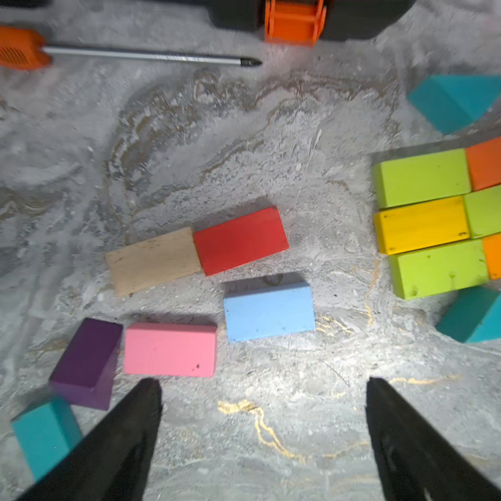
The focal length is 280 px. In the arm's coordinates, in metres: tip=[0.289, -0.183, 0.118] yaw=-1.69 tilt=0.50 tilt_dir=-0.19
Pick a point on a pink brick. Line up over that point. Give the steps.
Pink brick: at (165, 348)
Spot straight below the gripper: (258, 320)
Gap right in the picture: about -0.062 m
Gap up in the picture: about -0.018 m
Picture right, in the arm's axes = (cos(yaw), sin(yaw)) = (cos(-1.69), sin(-1.69)) = (-0.119, -0.993)
Picture up, in the arm's axes = (-sin(yaw), cos(yaw)) = (0.993, -0.119)
Move = gap right * picture right + gap up * picture up = -0.062 * (-0.119, -0.993) + (-0.018) * (0.993, -0.119) = (-0.010, 0.064) m
New position = tip + move = (0.289, -0.183) + (-0.010, 0.064) = (0.279, -0.119) m
Length of the move = sqrt((-0.010)^2 + 0.064^2) = 0.065 m
Lined up before moving (within 0.02 m)? 0.065 >= 0.02, so no
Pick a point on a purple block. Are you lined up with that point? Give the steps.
Purple block: at (82, 378)
Spot straight below the gripper: (258, 320)
Gap right in the picture: about -0.111 m
Gap up in the picture: about -0.031 m
Picture right, in the arm's axes = (cos(yaw), sin(yaw)) = (cos(-1.69), sin(-1.69)) = (-0.119, -0.993)
Picture up, in the arm's axes = (-sin(yaw), cos(yaw)) = (0.993, -0.119)
Move = gap right * picture right + gap up * picture up = -0.111 * (-0.119, -0.993) + (-0.031) * (0.993, -0.119) = (-0.018, 0.114) m
New position = tip + move = (0.289, -0.183) + (-0.018, 0.114) = (0.271, -0.069) m
Length of the move = sqrt((-0.018)^2 + 0.114^2) = 0.115 m
Lined up (within 0.02 m)? 0.115 >= 0.02, so no
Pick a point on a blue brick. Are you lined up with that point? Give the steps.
Blue brick: at (277, 310)
Spot straight below the gripper: (258, 320)
Gap right in the picture: about 0.013 m
Gap up in the picture: about 0.007 m
Picture right, in the arm's axes = (cos(yaw), sin(yaw)) = (cos(-1.69), sin(-1.69)) = (-0.119, -0.993)
Picture up, in the arm's axes = (-sin(yaw), cos(yaw)) = (0.993, -0.119)
Move = gap right * picture right + gap up * picture up = 0.013 * (-0.119, -0.993) + 0.007 * (0.993, -0.119) = (0.005, -0.014) m
New position = tip + move = (0.289, -0.183) + (0.005, -0.014) = (0.294, -0.197) m
Length of the move = sqrt(0.005^2 + (-0.014)^2) = 0.015 m
Lined up (within 0.02 m)? 0.015 < 0.02, so yes
